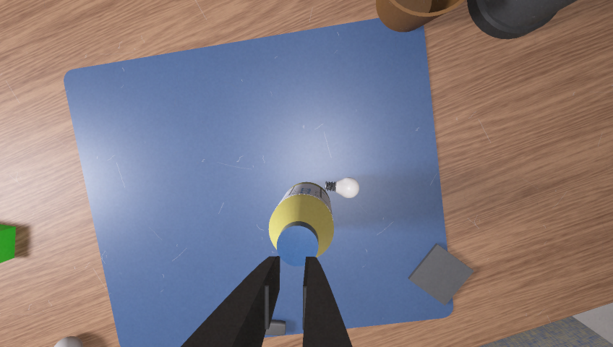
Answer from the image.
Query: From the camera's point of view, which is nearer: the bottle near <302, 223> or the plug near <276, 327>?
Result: the bottle
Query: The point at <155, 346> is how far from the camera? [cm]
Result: 39.5 cm
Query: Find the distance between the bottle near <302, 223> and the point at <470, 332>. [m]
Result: 0.290 m
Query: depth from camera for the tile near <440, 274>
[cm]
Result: 36.4 cm
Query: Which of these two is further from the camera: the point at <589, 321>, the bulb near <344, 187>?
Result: the point at <589, 321>
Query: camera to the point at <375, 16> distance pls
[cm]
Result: 34.4 cm
